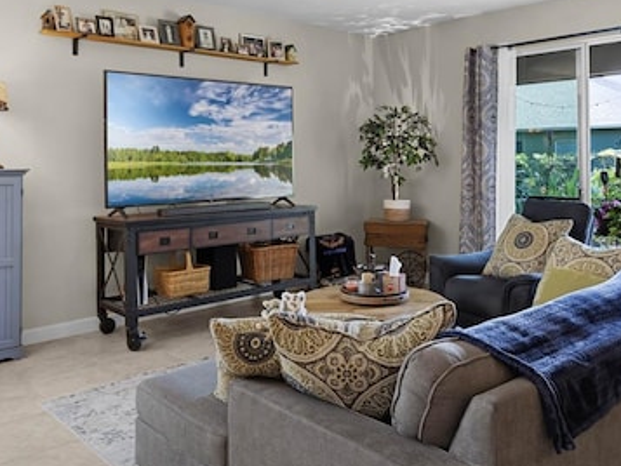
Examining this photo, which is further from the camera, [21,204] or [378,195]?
[378,195]

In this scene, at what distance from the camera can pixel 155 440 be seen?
2372 millimetres

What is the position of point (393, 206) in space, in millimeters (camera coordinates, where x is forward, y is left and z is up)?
(6002, -820, 272)

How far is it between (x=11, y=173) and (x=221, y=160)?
1.75 m

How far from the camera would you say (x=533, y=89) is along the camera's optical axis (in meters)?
5.30

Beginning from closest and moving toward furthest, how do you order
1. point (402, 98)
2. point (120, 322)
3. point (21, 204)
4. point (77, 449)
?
point (77, 449), point (21, 204), point (120, 322), point (402, 98)

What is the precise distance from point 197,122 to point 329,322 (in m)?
3.54

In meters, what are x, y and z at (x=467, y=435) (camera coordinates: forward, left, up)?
(1.43, -0.36, -0.46)

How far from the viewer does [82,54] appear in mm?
4546

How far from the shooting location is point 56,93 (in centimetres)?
445

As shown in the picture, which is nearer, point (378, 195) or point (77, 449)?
point (77, 449)

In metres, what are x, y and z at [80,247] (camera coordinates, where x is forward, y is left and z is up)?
(4.69, 1.74, -0.10)

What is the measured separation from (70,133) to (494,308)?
128 inches

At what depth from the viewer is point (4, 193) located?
392cm

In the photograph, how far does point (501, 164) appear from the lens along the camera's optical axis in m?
5.42

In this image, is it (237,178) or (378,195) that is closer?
(237,178)

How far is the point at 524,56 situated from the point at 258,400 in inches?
178

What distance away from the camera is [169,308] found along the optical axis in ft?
14.8

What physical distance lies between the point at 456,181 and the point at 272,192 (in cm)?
175

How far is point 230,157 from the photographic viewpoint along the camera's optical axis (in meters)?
5.26

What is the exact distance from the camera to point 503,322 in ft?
5.77

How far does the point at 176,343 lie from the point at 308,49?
310 cm

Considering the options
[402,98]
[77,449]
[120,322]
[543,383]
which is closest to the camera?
[543,383]
